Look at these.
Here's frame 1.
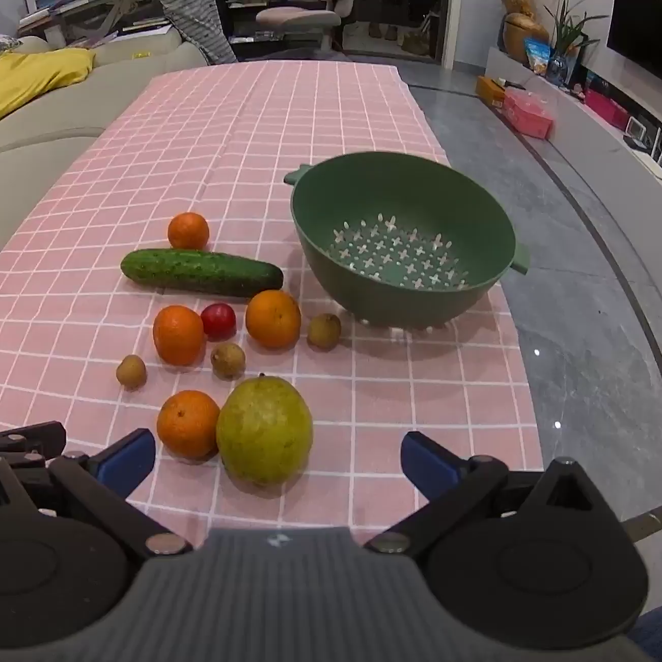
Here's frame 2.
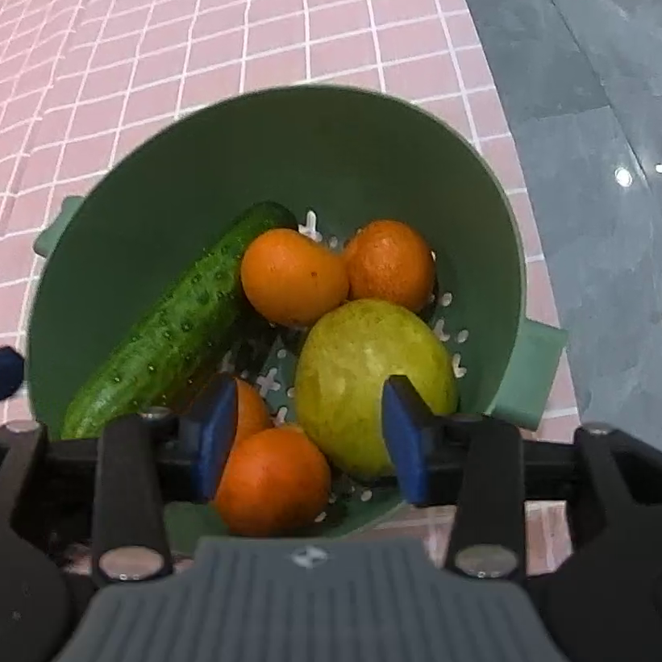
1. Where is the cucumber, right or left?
left
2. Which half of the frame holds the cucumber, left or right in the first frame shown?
left
